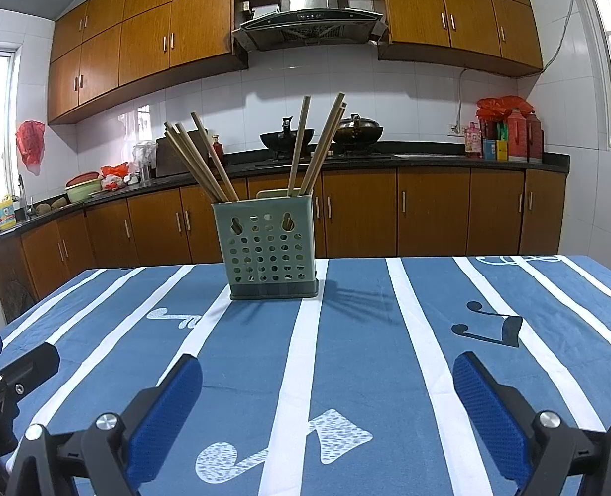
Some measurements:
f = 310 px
Taking depth into account, point (327, 13) and point (182, 413) are 1.9 m apart.
Taking depth into account, point (348, 19) and point (511, 487) are 1.9 m apart.
Taking depth into account, point (135, 287) and point (568, 252) are 2.2 m apart.
Of the pair point (510, 66) and point (135, 287), the one farther out is point (510, 66).
